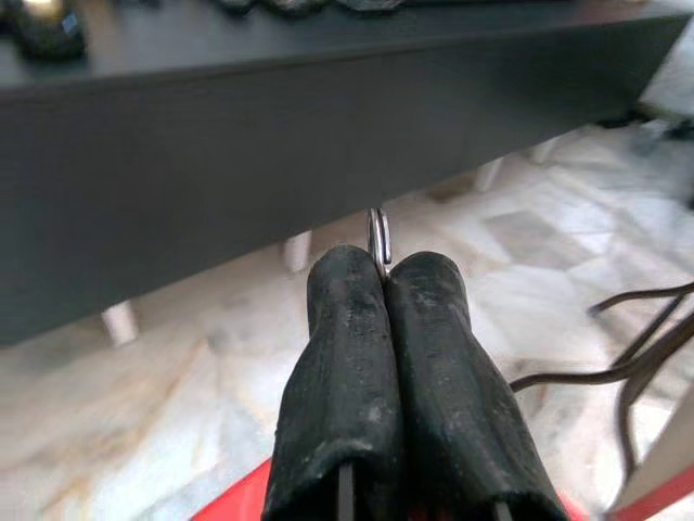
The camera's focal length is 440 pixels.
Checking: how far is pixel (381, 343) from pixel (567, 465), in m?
0.935 metres
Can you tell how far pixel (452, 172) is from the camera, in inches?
41.2 inches
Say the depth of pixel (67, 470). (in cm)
69.0 centimetres
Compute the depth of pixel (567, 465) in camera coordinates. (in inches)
32.2 inches
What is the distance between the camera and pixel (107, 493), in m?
0.676 metres
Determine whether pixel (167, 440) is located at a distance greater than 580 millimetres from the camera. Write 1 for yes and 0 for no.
1
